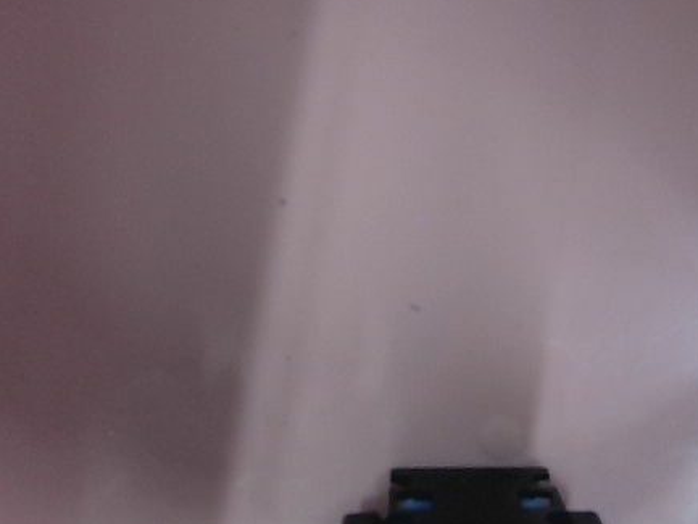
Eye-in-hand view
Could you estimate how far pixel [218, 191] is from the camera in cm? Number only.
14.8
what depth is pixel [471, 73] at
Answer in cm. Number only.
14.3
Check: pixel [319, 479] nearer than 30 cm to camera? (yes/no)
Yes.
I want to know how far pixel [613, 490] is from the camera. Answer in cm. Number only.
15.6
Give the depth of pixel [360, 234] relative to the camera. Answer in cm. Number only.
14.9
What is the distance between the camera and pixel [587, 224] in cm? Number only.
14.7
